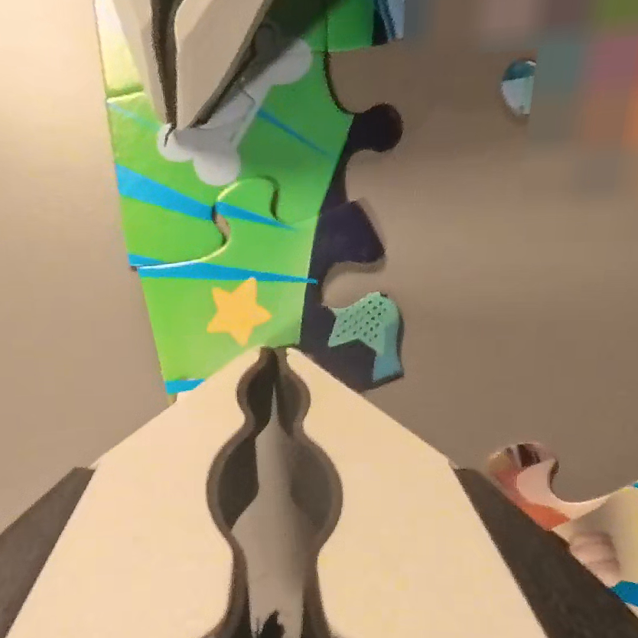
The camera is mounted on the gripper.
Relative to the camera, point (27,291) sits at a depth of 16.3 cm.
Point (203,604) has a depth from the camera of 6.9 cm.
The range from the camera to point (219,34) is 14.6 cm.
